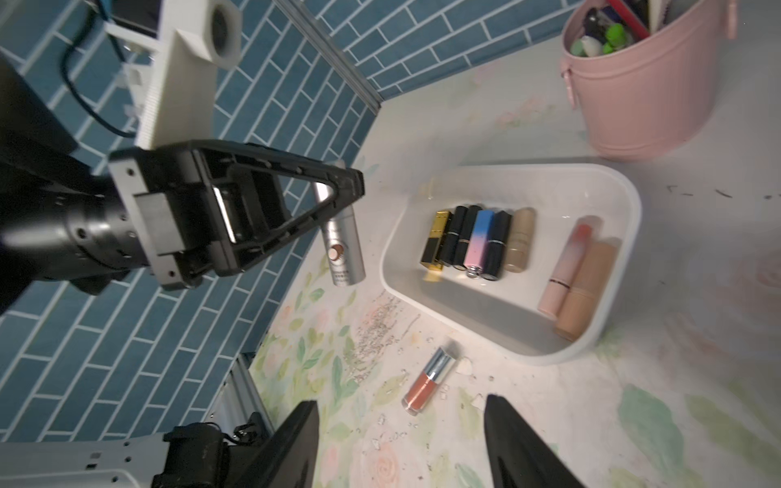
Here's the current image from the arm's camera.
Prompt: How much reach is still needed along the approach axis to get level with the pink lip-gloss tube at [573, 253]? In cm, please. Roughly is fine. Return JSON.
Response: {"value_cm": 17}

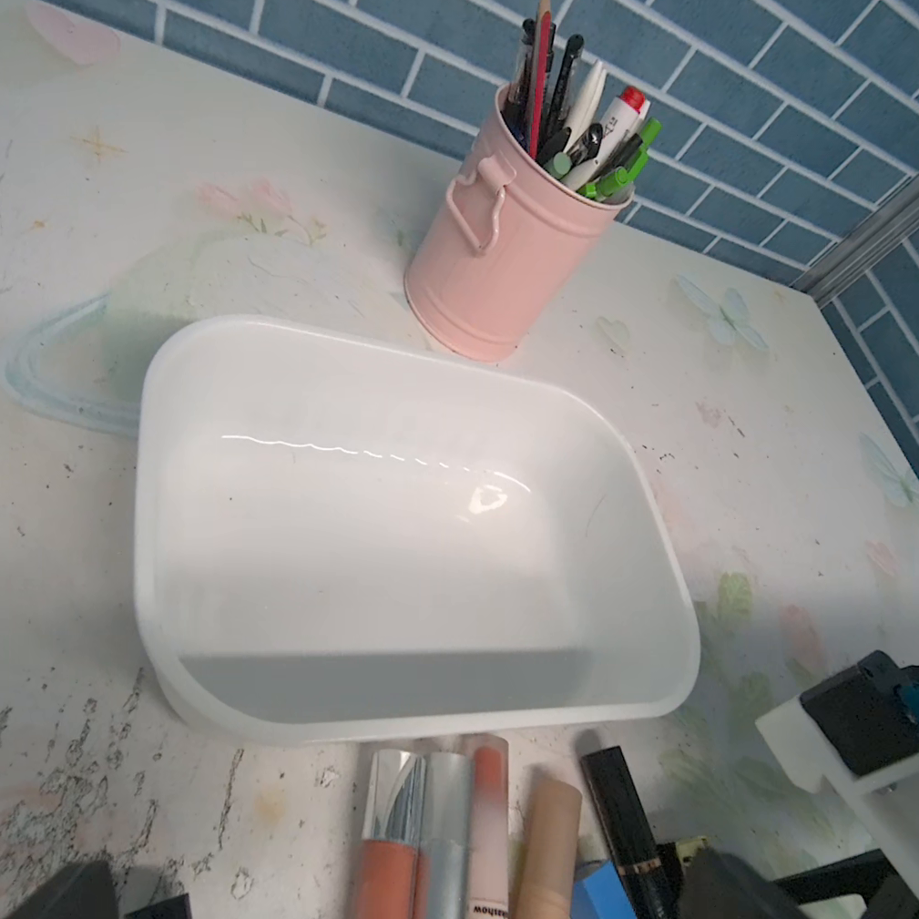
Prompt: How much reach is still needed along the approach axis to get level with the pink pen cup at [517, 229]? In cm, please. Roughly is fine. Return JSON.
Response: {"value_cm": 31}

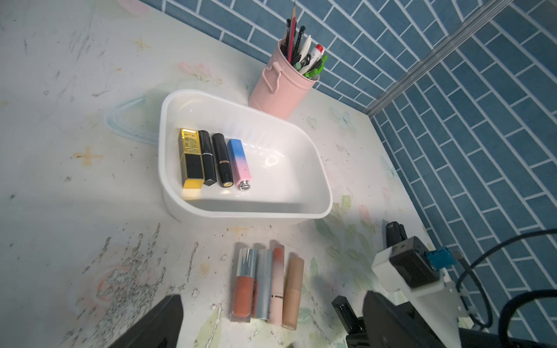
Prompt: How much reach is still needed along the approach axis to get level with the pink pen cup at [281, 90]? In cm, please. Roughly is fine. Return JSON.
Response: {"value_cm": 32}

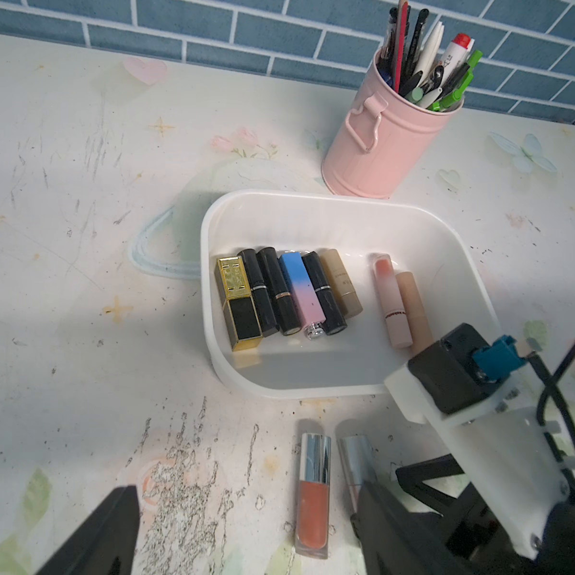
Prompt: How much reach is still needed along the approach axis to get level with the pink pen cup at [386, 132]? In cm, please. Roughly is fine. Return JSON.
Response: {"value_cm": 28}

